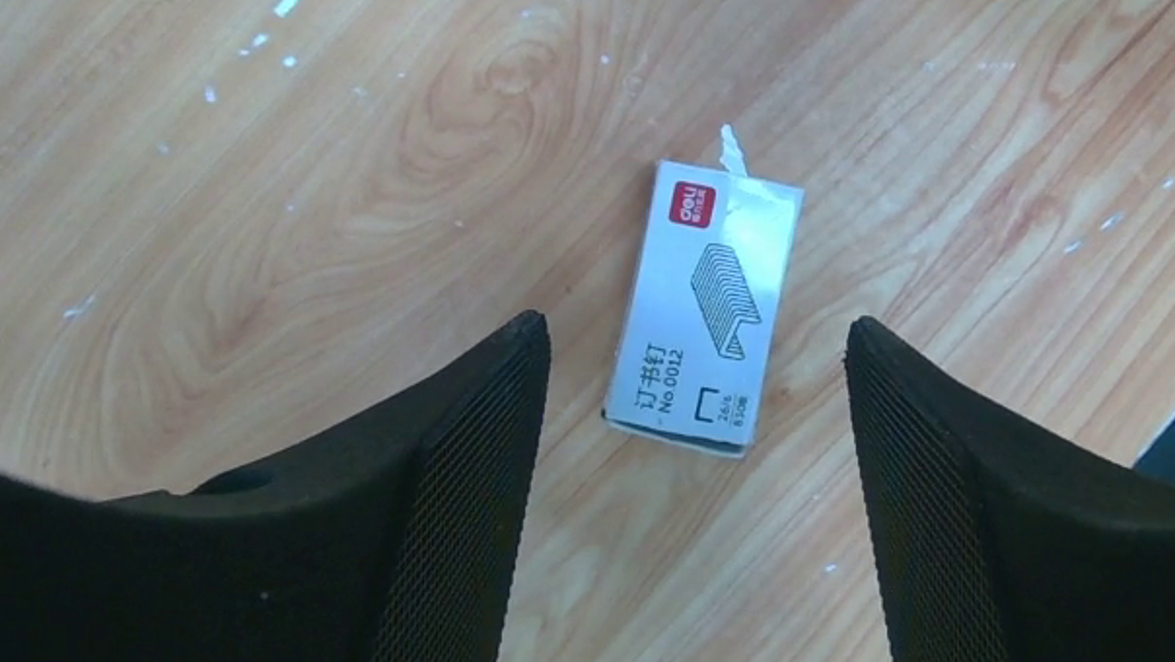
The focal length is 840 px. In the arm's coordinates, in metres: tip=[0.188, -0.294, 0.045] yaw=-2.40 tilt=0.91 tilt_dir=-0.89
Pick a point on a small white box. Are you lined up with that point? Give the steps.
Small white box: at (693, 355)
Going straight down, the gripper lands at: (689, 323)
Error right in the picture ≈ 0.001 m
Error up in the picture ≈ -0.006 m
Picture right, in the arm's axes = (cos(yaw), sin(yaw)) = (cos(-2.40), sin(-2.40)) = (-0.737, -0.675)
Picture up, in the arm's axes = (-sin(yaw), cos(yaw)) = (0.675, -0.737)
Move = error right * picture right + error up * picture up = 0.001 * (-0.737, -0.675) + (-0.006) * (0.675, -0.737) = (-0.005, 0.004) m
New position = tip + move = (0.188, -0.294) + (-0.005, 0.004) = (0.183, -0.290) m
Distance to move = sqrt((-0.005)^2 + 0.004^2) = 0.006 m
Lined up (within 0.02 m)? 0.006 < 0.02, so yes
